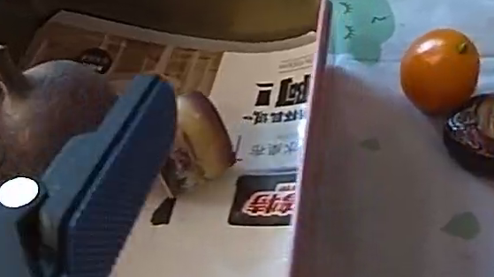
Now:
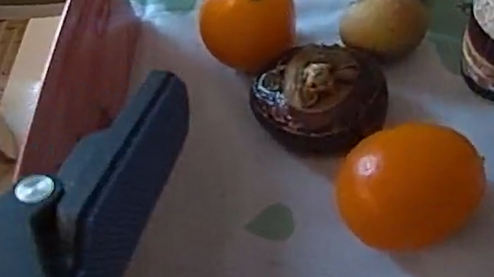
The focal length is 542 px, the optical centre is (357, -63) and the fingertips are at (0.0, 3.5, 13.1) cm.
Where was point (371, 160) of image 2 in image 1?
out of view
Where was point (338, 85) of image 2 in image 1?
out of view
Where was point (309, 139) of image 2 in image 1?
out of view
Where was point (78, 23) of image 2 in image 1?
[324, 57]
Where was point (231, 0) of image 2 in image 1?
[440, 53]
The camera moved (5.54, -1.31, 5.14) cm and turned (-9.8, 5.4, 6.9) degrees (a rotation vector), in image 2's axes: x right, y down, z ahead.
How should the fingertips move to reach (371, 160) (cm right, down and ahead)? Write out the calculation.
In image 1: out of view, so can't triangulate
Estimated depth ~ 12.5 cm
Right of the camera ~ 0.3 cm
Down from the camera ~ 5.5 cm
Offset = (right, down, depth) - fingertips = (0.3, 5.5, 12.5) - (0.0, 3.5, 13.1) = (0.3, 2.0, -0.6) cm
Between the fingers? maybe
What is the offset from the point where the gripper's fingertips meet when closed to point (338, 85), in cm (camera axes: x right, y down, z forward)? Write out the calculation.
In image 1: out of view, so can't triangulate
Estimated depth ~ 15.4 cm
Right of the camera = (x - centre x) * depth / focal length = (338 - 357) * 15.4 / 542 = -0.5 cm
Down from the camera = (y - centre y) * depth / focal length = (85 - (-63)) * 15.4 / 542 = 4.2 cm
Offset = (right, down, depth) - fingertips = (-0.5, 4.2, 15.4) - (0.0, 3.5, 13.1) = (-0.5, 0.7, 2.3) cm
Between the fingers? no
